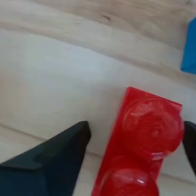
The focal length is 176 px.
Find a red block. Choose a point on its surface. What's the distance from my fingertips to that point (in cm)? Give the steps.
Where the fingertips would meet: at (135, 128), depth ≈ 10.9 cm
Red block: at (146, 135), depth ≈ 7.4 cm
Ahead = object depth - fingertip depth = 7.4 - 10.9 = -3.5 cm
Right of the fingertips ≈ 0.1 cm
Down from the fingertips ≈ -0.3 cm
Straight-line distance = sqrt(ahead^2 + right^2 + down^2) = sqrt((-3.5)^2 + 0.1^2 + (-0.3)^2) = 3.5 cm
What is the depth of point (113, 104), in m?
0.099
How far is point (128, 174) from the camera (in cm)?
7.5
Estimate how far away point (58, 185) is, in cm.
6.9
